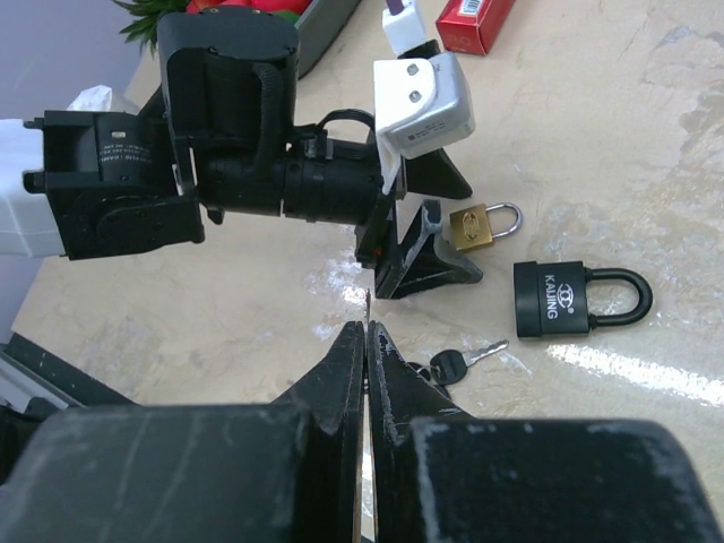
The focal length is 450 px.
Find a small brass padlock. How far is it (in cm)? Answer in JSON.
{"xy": [471, 226], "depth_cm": 37.3}
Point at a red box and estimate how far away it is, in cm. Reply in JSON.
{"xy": [468, 25], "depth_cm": 40.3}
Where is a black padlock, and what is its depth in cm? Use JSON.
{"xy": [551, 302], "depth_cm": 30.9}
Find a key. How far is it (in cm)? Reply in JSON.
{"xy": [450, 364], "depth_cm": 34.8}
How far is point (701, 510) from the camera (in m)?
0.03
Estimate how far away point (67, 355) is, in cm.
58.7
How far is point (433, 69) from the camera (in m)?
0.22
